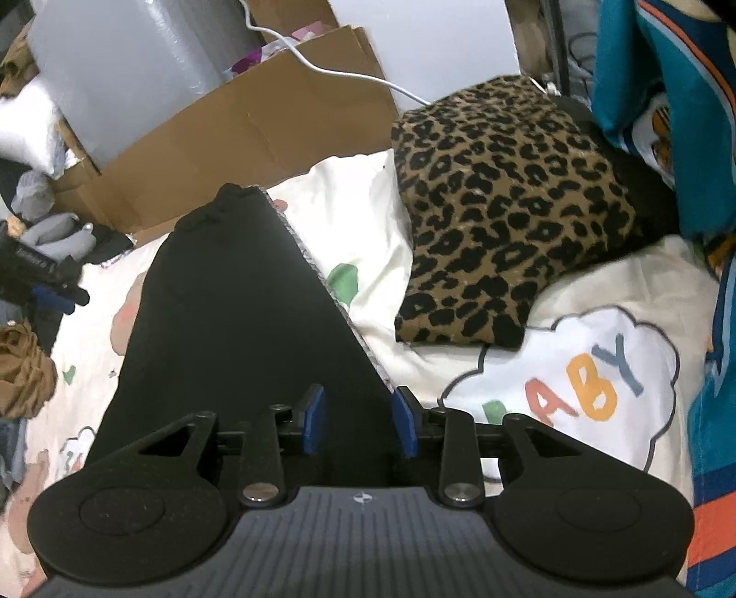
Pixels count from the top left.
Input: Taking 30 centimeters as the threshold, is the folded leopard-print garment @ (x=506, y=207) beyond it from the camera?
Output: No
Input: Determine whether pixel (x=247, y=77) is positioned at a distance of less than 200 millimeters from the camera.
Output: No
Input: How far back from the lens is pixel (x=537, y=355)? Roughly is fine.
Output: Around 22 centimeters
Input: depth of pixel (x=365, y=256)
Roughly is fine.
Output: Around 33 centimeters
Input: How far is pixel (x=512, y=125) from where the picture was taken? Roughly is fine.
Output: Around 29 centimeters
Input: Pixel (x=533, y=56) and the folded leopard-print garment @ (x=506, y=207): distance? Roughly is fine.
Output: Around 57 centimeters
